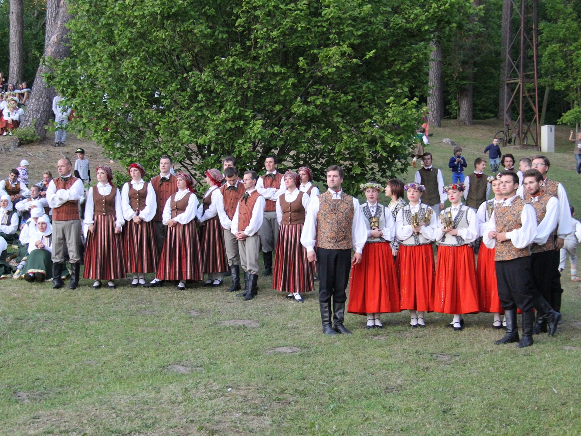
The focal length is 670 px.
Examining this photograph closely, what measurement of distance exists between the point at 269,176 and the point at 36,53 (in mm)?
6544

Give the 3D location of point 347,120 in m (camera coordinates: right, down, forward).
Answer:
(0.94, -1.59, 10.92)

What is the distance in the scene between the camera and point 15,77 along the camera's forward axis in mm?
23141

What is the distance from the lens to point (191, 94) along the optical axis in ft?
34.6

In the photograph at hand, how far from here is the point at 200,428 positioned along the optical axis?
432cm

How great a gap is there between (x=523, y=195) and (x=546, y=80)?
24.1 m

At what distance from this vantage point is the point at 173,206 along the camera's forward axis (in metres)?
8.93

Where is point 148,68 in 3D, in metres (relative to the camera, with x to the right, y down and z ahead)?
(-2.17, -2.28, 10.17)

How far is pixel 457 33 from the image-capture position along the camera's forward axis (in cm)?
1222

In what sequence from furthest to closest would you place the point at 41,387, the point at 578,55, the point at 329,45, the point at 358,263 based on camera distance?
1. the point at 578,55
2. the point at 329,45
3. the point at 358,263
4. the point at 41,387

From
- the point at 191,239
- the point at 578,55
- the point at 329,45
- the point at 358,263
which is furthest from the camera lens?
the point at 578,55

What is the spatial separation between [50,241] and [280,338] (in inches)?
179

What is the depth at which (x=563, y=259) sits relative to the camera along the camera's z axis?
9.65 meters

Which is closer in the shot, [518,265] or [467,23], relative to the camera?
[518,265]

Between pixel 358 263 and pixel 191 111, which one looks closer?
pixel 358 263

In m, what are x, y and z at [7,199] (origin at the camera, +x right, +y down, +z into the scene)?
(-4.46, -0.29, 10.53)

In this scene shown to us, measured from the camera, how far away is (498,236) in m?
5.95

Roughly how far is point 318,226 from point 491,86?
33.3 metres

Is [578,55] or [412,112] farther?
[578,55]

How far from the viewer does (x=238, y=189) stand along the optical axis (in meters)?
9.03

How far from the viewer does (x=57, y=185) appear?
342 inches

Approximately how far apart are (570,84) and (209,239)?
75.4 feet

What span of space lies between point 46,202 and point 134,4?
3422mm
